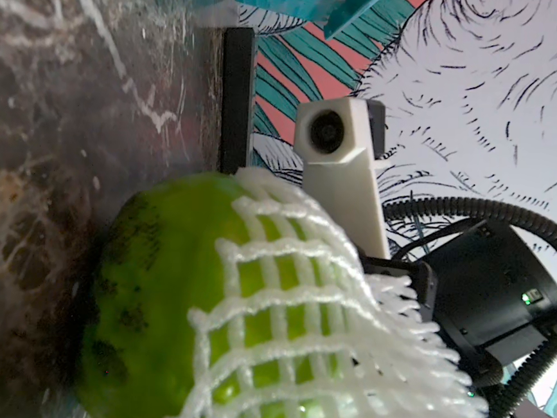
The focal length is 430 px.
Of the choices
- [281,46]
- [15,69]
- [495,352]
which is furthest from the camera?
[281,46]

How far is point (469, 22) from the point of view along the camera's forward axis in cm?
68.8

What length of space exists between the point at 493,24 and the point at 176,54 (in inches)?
23.80

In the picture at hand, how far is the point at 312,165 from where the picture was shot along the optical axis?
24.9 cm

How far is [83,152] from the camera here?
106 millimetres

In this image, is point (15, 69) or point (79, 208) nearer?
point (15, 69)

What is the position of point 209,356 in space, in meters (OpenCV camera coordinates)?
(-0.015, 0.029, 0.091)

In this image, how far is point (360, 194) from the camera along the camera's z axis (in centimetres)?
24.3

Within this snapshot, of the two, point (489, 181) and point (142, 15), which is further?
point (489, 181)

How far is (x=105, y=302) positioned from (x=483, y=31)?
0.715 m

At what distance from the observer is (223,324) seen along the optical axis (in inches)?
3.63

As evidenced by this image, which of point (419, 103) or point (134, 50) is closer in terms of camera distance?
point (134, 50)

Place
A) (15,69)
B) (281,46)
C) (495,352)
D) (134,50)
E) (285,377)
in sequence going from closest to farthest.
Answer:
(15,69) < (285,377) < (134,50) < (495,352) < (281,46)

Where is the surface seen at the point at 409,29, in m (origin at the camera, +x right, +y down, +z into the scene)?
(0.177, -0.242, 0.685)

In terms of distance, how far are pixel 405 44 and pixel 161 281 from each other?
2.191 ft

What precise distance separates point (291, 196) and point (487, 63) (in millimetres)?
667

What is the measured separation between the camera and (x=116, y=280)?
0.099 meters

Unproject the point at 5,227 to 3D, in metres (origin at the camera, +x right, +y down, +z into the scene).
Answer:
(-0.051, 0.003, 0.072)

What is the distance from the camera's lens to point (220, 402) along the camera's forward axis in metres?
0.090

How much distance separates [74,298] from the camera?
10.6 cm

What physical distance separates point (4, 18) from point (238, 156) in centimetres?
39.9

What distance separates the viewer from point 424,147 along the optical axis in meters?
0.700

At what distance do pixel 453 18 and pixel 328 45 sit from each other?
17.0 centimetres
